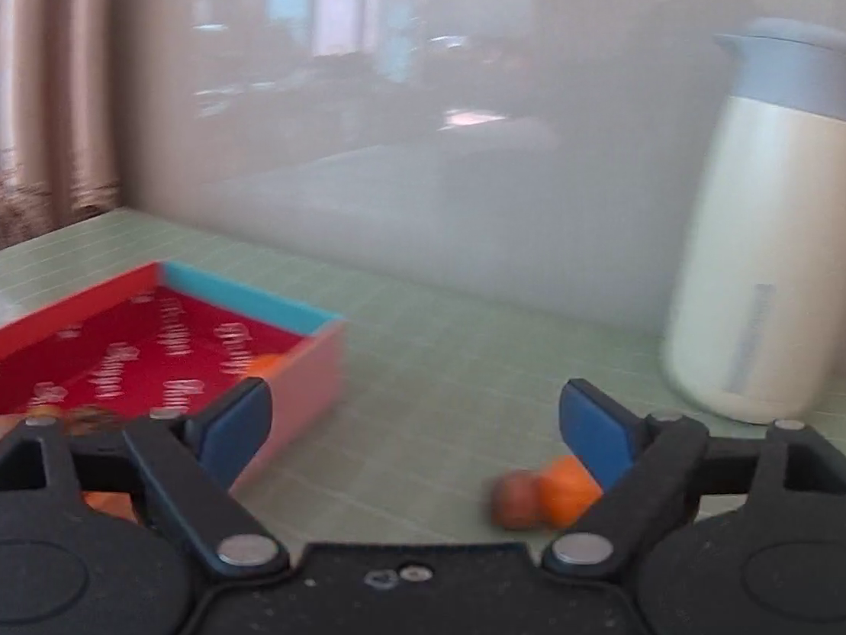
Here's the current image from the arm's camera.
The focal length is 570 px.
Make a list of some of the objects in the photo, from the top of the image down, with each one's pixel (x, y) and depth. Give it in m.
1. orange fruit: [262, 365]; 0.321 m
2. orange fruit: [566, 490]; 0.248 m
3. brown round fruit: [514, 501]; 0.248 m

